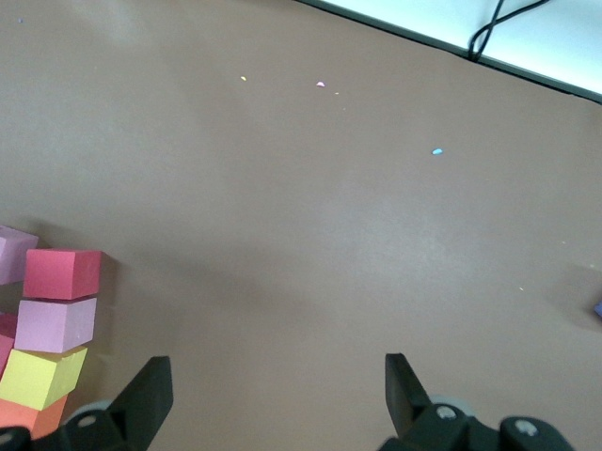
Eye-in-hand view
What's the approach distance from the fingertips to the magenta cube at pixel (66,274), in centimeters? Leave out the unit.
27.7
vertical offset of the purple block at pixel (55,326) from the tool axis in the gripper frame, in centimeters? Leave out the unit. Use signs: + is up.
-9.2
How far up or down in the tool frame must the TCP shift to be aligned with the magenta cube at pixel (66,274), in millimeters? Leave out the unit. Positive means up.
-31
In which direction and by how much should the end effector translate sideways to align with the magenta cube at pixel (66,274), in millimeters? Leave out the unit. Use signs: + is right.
-275
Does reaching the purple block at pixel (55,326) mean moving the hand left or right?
left
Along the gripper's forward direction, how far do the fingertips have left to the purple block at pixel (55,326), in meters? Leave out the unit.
0.267
